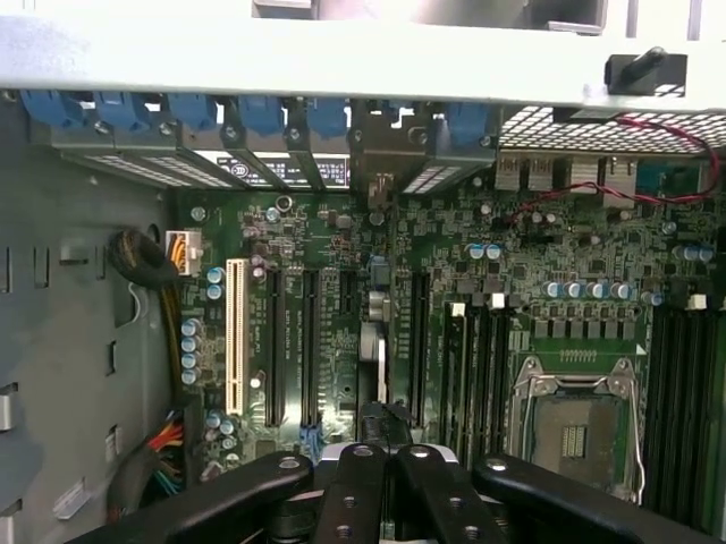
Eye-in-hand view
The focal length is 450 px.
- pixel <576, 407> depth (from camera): 0.261 m
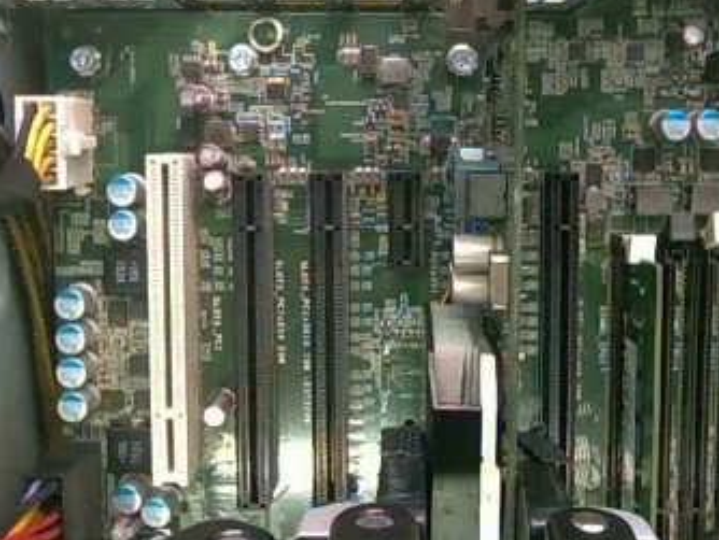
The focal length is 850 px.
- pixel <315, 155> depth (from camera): 0.228 m
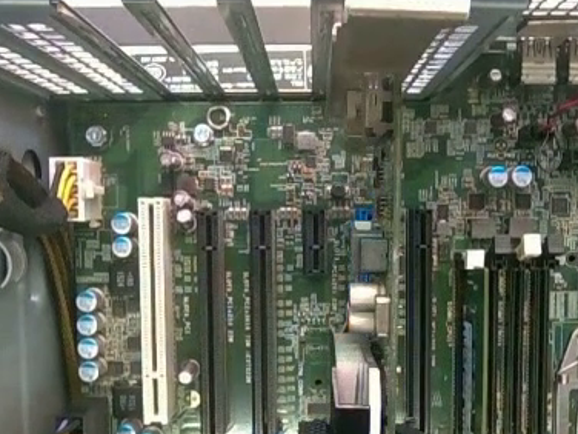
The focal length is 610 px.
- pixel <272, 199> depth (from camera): 0.241 m
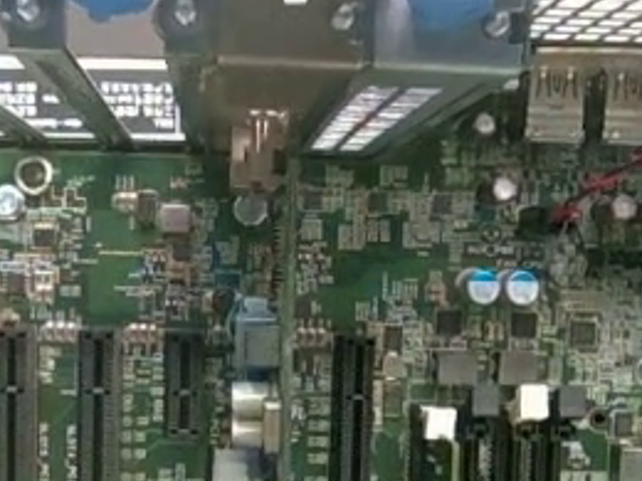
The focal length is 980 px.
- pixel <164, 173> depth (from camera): 0.236 m
